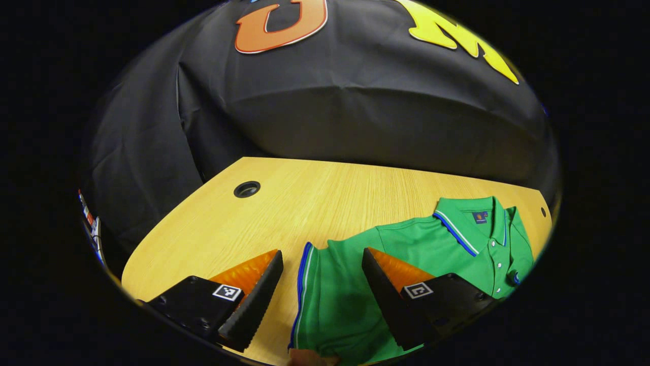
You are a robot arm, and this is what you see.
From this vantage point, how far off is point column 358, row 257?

5.7 inches

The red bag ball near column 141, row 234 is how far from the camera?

no red bag ball in view

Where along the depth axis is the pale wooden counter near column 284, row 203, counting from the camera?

8.7 inches

